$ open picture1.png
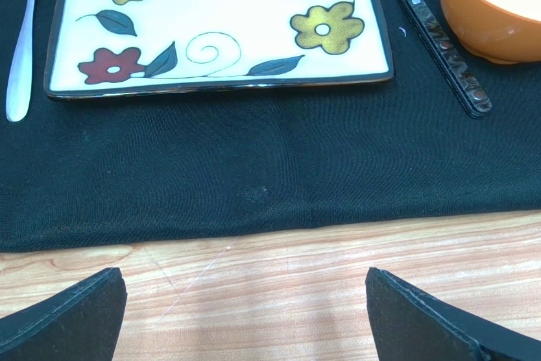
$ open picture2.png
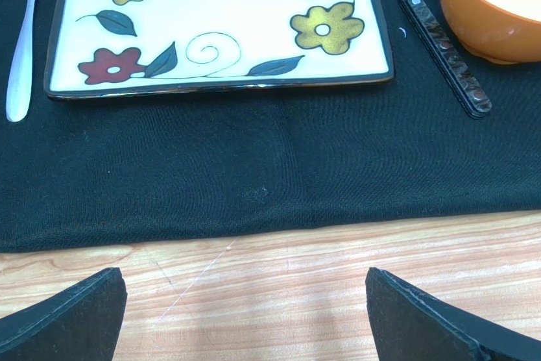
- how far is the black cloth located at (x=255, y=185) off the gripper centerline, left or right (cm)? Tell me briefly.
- That's 0.6 cm right.
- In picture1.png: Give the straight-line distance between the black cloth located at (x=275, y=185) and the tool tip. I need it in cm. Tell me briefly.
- My estimate: 9.2 cm.
